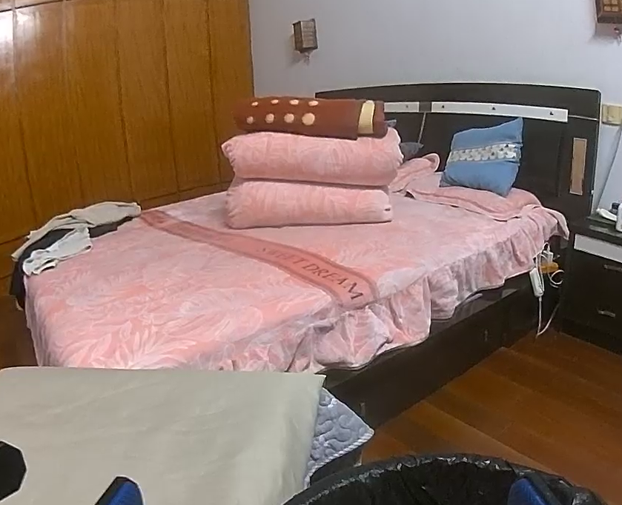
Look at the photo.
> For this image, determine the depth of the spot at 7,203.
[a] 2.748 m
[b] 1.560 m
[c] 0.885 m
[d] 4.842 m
a
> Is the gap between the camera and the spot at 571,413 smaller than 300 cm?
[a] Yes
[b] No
a
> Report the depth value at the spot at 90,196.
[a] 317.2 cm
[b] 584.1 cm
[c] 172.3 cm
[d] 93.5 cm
a
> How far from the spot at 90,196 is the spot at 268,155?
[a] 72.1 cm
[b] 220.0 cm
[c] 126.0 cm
b
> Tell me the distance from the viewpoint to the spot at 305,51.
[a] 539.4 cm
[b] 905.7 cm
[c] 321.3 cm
c
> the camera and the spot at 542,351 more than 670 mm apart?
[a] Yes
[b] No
a
